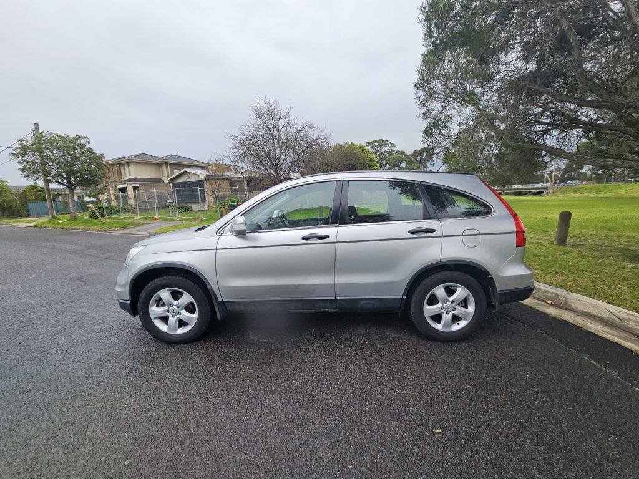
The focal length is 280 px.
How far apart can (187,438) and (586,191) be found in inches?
2754

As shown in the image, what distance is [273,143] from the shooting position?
63.4ft

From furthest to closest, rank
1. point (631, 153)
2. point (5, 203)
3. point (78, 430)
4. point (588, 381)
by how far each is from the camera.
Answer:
point (5, 203) > point (631, 153) > point (588, 381) > point (78, 430)

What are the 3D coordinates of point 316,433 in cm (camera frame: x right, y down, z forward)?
(-2, 131, 190)

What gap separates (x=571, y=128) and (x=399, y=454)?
7877 mm

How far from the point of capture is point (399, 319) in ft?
11.6

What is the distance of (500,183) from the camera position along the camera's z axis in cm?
847

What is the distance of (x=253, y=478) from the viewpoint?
1.60m

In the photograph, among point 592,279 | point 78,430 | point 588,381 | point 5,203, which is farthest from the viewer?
point 5,203

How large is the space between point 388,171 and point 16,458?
3.70 m

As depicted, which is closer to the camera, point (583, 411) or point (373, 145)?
point (583, 411)

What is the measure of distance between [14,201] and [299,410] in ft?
137

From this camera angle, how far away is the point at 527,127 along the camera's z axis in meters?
6.26

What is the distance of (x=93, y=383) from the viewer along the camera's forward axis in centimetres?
245

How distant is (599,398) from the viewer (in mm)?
2125

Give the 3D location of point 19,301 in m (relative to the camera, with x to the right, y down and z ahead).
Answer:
(-4.78, 0.99, 4.48)

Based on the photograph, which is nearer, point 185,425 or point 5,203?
point 185,425

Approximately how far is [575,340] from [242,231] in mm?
3608

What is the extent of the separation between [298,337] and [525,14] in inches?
275

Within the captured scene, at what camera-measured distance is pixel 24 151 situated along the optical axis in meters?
17.1

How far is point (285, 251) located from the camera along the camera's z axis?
2.86m

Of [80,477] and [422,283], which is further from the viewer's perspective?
[422,283]

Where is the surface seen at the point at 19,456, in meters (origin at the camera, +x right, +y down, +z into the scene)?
(-1.88, 1.36, 1.76)
